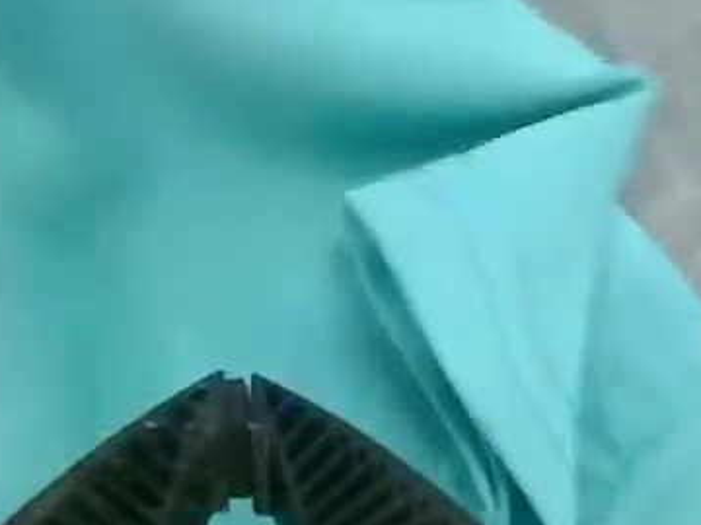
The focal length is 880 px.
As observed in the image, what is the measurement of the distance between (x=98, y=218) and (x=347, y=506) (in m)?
0.080

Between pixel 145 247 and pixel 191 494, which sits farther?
pixel 145 247

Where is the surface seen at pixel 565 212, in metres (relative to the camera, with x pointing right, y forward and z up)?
(0.038, 0.158, 0.009)

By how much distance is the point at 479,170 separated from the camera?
0.154 m

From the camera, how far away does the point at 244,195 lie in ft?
0.523

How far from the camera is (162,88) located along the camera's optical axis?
0.503 feet

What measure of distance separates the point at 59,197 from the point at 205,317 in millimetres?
34

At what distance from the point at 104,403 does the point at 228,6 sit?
75mm

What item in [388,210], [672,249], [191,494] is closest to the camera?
[191,494]

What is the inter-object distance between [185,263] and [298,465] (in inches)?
2.38

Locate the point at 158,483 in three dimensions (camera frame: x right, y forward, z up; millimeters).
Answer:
(-23, 106, -27)

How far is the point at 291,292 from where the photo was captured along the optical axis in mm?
162

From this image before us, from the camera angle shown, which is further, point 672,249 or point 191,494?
point 672,249

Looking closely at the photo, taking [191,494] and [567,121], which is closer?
[191,494]

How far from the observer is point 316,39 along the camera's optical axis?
5.95 inches

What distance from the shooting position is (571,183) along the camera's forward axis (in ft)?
0.520

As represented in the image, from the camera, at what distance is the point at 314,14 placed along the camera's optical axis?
151 millimetres

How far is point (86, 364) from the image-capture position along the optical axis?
16.1 cm

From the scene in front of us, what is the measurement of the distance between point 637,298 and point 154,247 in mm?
90

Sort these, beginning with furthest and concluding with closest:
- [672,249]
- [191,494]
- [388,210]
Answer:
[672,249]
[388,210]
[191,494]

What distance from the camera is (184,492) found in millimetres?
106

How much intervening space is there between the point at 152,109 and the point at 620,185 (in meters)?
0.091

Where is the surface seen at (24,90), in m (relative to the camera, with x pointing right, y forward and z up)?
(-0.057, 0.153, 0.030)
